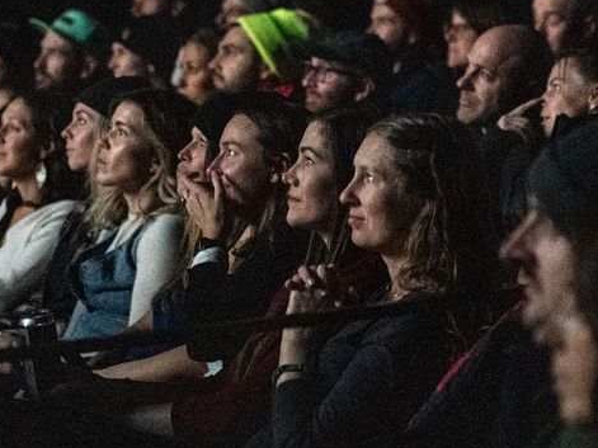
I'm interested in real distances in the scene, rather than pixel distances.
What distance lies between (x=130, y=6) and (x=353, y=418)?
230 inches

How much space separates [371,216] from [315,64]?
2.31 m

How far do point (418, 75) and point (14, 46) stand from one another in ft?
6.32

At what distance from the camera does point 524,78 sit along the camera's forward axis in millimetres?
5885

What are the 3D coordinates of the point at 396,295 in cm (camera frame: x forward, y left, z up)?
(390, -16, -11)

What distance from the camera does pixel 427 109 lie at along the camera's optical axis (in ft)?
21.2

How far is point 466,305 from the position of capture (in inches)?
144

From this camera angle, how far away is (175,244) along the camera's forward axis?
5.09 m

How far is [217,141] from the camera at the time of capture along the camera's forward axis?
16.1 ft

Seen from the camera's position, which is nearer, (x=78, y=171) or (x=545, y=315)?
(x=545, y=315)

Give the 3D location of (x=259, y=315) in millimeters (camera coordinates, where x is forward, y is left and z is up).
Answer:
(4425, 72, -168)

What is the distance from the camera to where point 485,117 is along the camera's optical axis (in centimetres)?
587

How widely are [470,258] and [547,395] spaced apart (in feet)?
4.82

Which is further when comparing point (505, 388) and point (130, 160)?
point (130, 160)

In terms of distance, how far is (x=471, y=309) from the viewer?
3681 millimetres

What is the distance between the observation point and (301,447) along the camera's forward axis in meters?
3.66

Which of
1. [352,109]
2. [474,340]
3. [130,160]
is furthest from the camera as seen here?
[130,160]

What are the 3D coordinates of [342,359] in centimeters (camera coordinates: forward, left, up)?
(373, -7, -21)

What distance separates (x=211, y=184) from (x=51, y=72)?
3.03 meters

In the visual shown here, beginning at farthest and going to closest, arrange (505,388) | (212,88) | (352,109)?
(212,88)
(352,109)
(505,388)

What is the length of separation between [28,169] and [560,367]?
408 centimetres

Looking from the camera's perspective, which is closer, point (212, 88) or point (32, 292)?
point (32, 292)

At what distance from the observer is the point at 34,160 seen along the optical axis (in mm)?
6125
